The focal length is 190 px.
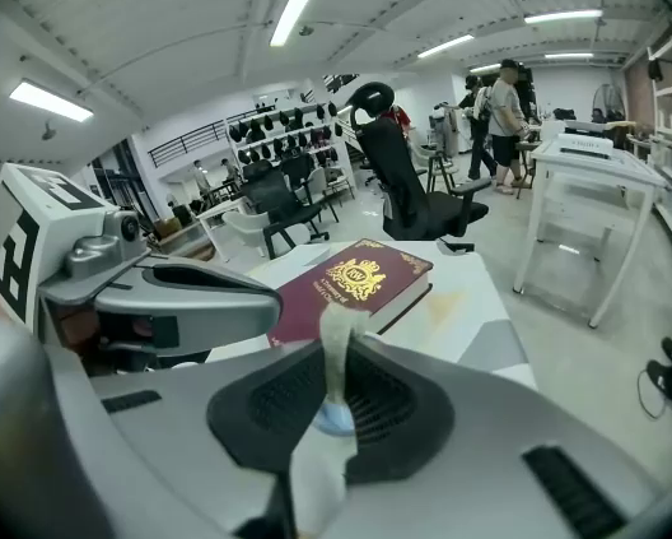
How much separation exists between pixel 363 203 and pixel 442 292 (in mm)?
2865

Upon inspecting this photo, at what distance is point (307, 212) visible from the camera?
179.3cm

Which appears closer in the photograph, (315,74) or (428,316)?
(428,316)

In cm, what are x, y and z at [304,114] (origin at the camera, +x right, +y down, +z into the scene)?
(-57.4, -278.2, 276.7)

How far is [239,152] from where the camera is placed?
7.978 ft

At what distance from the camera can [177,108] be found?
84.10 inches

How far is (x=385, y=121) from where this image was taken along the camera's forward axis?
0.612 m

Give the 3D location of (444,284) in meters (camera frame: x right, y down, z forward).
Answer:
(0.163, 0.026, 0.267)

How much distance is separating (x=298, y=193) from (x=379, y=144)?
4.582 feet

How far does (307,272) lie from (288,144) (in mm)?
3292

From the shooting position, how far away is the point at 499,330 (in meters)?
0.179

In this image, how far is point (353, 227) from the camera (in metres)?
2.280

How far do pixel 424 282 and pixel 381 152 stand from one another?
2.690 feet

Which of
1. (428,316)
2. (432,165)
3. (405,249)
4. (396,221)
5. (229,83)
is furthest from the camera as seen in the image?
(229,83)

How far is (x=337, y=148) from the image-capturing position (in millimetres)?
3216

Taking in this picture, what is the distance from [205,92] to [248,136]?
143.6 centimetres

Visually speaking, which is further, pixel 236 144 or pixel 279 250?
pixel 236 144

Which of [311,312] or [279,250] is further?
[279,250]

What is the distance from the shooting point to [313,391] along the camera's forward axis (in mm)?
91

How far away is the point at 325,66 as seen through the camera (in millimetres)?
2613

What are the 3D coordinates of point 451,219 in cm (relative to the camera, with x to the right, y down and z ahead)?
(60.0, -24.6, 88.3)

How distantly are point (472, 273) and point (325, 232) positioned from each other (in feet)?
6.451

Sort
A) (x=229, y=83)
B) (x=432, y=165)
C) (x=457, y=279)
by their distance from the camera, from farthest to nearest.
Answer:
(x=229, y=83) > (x=432, y=165) > (x=457, y=279)
